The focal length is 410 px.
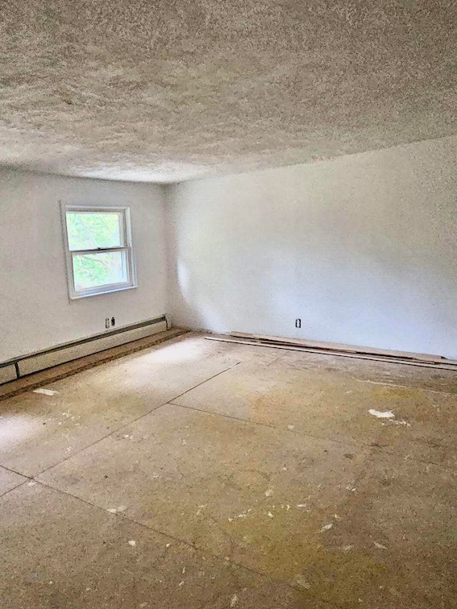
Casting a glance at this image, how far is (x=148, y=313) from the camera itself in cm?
620

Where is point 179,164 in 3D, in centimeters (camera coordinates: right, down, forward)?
(-54, -155, 461)

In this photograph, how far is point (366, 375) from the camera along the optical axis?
4201 millimetres

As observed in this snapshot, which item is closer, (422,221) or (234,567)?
(234,567)

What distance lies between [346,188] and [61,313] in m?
3.63

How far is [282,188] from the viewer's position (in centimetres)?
523

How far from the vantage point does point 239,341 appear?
18.5 feet

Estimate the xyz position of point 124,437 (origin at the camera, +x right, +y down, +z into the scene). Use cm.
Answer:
(-78, 101, 314)

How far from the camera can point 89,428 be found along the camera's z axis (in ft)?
10.9

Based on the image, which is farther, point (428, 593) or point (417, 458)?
point (417, 458)

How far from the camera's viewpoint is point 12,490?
2.56m

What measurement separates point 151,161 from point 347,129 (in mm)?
2011

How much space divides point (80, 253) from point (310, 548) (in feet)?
14.0

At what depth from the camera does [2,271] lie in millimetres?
4309

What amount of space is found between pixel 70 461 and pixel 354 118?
320cm

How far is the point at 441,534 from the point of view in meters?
2.02

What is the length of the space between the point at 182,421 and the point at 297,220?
297cm

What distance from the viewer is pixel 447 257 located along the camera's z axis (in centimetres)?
423

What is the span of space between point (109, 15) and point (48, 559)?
2364 mm

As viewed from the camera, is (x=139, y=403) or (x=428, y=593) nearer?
(x=428, y=593)

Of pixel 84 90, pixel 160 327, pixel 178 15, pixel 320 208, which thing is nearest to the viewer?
pixel 178 15

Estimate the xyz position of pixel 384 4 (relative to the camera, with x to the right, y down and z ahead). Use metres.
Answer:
(0.59, -1.14, 1.57)

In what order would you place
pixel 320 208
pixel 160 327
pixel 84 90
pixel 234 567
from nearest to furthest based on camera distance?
pixel 234 567 → pixel 84 90 → pixel 320 208 → pixel 160 327
